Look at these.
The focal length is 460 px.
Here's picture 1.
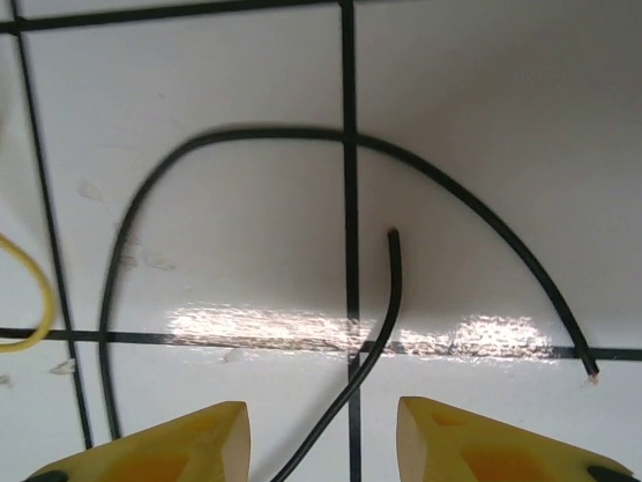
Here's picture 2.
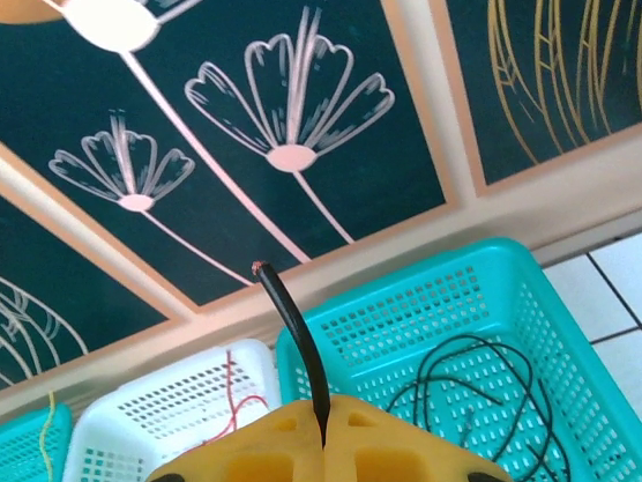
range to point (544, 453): 40.0 cm.
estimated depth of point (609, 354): 43.5 cm.
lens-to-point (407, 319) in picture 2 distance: 48.4 cm.
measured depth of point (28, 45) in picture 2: 30.9 cm.
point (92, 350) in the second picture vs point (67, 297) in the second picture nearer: Point (67, 297) in the second picture.
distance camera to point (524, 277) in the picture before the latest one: 13.1 cm.
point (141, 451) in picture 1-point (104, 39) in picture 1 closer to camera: Point (141, 451) in picture 1.
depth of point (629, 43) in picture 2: 38.2 cm.
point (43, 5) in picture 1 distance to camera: 13.5 cm.
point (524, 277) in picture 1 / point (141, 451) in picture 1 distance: 10.8 cm.
